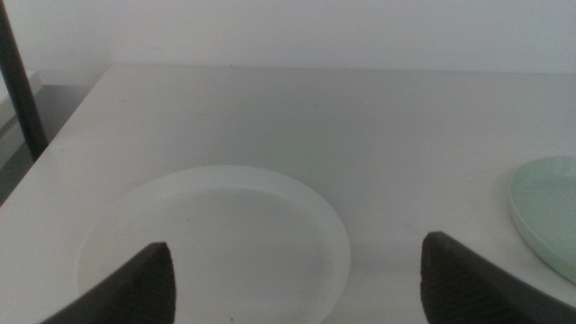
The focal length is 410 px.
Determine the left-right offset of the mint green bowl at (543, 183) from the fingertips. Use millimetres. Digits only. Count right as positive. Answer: 253
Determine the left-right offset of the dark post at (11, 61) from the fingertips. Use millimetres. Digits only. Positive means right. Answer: -254
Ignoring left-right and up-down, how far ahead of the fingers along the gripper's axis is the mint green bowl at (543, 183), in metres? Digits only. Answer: 0.276
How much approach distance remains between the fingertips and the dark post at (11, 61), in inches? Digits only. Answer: 10.9
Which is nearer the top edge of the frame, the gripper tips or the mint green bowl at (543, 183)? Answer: the mint green bowl at (543, 183)
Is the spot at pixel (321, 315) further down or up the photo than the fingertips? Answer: down
